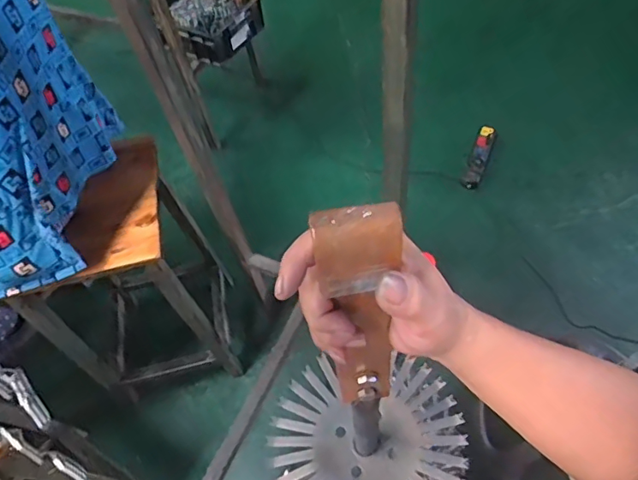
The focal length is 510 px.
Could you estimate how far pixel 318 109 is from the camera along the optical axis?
1.812 metres

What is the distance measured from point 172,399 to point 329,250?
127.5 centimetres

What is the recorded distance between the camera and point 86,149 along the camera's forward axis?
36.53 inches

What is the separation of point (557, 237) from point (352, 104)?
802mm

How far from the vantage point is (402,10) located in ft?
1.570

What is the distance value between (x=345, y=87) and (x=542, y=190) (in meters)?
0.765

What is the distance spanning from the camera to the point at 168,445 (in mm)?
1363

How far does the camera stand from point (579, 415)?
319 millimetres

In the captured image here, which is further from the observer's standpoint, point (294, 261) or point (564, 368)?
point (564, 368)

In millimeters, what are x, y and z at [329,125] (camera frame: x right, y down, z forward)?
(38, -395, 1739)

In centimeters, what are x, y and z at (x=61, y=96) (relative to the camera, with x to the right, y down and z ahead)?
(-40.7, -23.0, 84.6)

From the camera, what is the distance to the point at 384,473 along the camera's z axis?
1.774ft

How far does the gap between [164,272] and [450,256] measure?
2.575 feet

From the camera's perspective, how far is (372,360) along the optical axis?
1.241ft

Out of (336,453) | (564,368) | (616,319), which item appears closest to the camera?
(564,368)

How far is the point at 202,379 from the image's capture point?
4.550 ft

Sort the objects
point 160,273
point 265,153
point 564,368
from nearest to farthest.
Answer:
point 564,368, point 160,273, point 265,153

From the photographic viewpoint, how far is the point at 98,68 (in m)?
2.222

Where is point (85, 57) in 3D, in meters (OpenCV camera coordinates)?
(-0.954, -0.756, 2.171)

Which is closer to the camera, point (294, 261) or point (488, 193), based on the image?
point (294, 261)

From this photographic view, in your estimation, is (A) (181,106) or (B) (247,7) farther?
(B) (247,7)

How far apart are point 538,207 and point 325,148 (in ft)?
2.432

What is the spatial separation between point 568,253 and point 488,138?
0.485 metres
